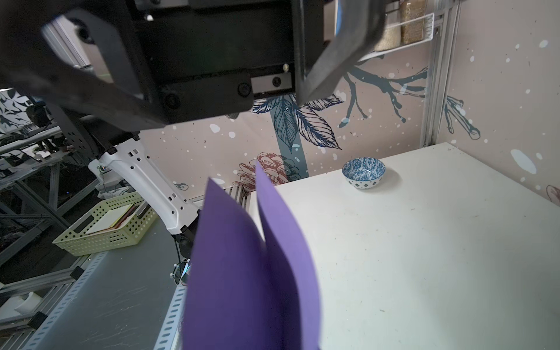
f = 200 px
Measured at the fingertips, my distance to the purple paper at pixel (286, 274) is 29mm.
